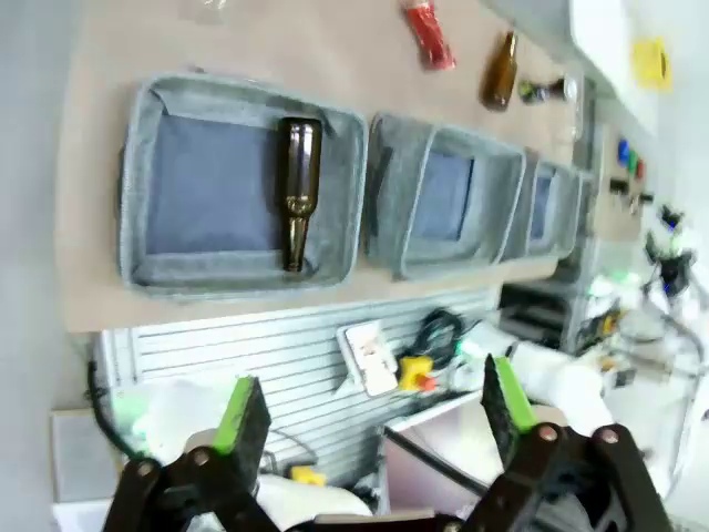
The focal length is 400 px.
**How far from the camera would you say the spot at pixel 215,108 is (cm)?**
41.9 cm

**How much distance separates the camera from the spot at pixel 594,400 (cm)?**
81.2 cm

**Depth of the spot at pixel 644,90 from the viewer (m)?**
1.881 m

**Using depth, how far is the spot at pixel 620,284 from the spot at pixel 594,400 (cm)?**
122.8 cm

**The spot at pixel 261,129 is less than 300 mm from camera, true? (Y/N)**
N

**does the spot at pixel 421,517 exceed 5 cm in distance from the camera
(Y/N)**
Y

